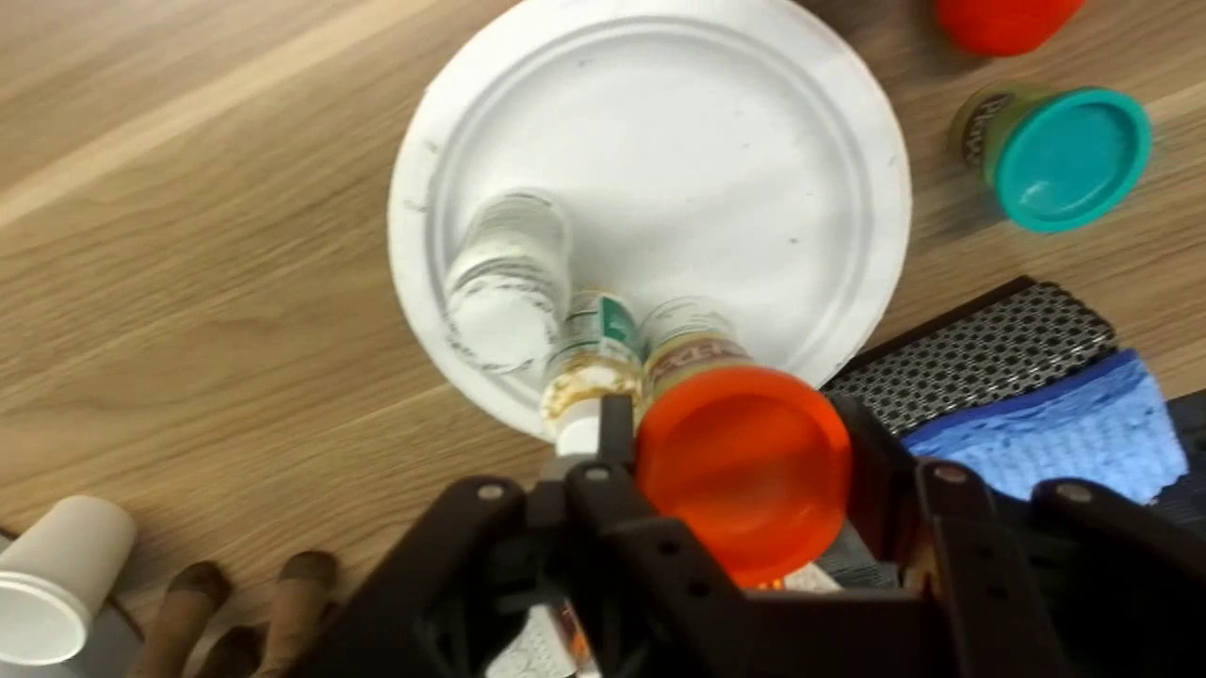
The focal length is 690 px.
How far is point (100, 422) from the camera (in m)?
0.35
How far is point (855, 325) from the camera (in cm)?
31.3
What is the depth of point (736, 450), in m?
0.15
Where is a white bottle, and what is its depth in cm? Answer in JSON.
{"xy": [509, 274], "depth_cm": 22.9}
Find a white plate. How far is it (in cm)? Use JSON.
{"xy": [692, 116], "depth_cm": 28.3}
